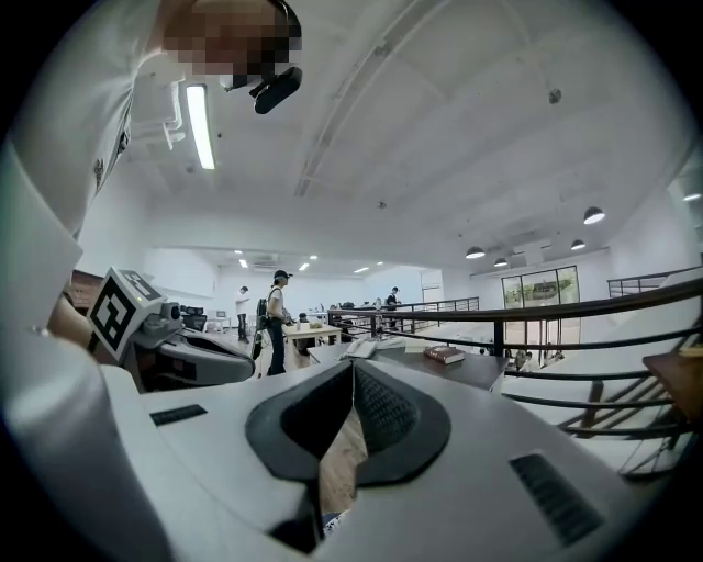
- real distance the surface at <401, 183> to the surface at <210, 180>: 3.75 meters.
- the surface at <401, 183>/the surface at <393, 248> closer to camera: The surface at <401, 183>.
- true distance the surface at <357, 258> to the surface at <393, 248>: 1.02 meters.
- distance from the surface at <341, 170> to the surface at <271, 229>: 1.70 meters.
